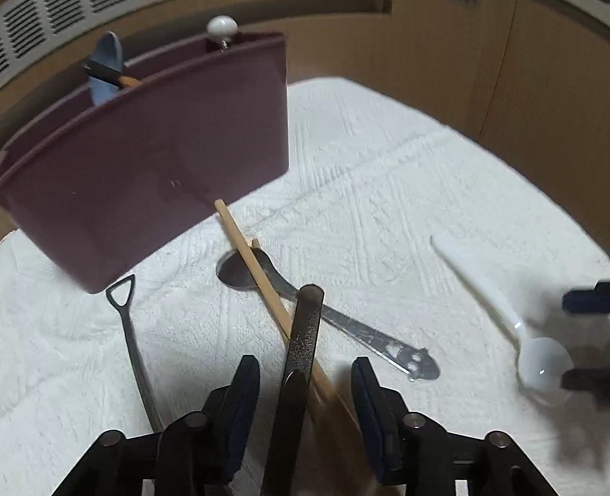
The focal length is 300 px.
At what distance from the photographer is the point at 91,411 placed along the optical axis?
11.3 centimetres

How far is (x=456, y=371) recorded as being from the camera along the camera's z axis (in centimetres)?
13.1

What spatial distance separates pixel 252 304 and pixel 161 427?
8.3 cm

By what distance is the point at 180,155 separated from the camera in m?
0.14

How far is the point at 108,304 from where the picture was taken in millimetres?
153

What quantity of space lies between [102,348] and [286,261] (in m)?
0.12

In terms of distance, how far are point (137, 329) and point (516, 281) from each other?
0.24m

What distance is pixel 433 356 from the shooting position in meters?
0.14

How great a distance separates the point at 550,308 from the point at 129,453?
0.24 metres

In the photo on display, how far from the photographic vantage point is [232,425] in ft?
0.24

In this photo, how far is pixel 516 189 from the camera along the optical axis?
222 millimetres

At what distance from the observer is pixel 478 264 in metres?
0.17

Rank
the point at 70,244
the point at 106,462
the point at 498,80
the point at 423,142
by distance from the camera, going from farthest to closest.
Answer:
the point at 498,80 → the point at 423,142 → the point at 70,244 → the point at 106,462

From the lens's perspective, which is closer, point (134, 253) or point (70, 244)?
point (70, 244)

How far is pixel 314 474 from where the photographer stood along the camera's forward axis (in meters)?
0.10

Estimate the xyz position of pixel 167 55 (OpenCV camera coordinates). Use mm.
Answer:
(-92, -136, 155)

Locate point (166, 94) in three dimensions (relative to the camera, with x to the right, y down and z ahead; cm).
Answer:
(-6.3, -7.3, 11.3)

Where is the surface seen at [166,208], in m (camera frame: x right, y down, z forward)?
(-0.081, -0.025, 0.160)

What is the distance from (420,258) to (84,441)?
23.0 centimetres

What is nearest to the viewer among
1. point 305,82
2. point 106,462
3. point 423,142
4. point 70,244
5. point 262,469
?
point 106,462

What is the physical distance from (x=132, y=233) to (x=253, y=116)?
9.7cm

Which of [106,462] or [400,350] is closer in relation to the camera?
[106,462]

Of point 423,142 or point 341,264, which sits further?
point 423,142
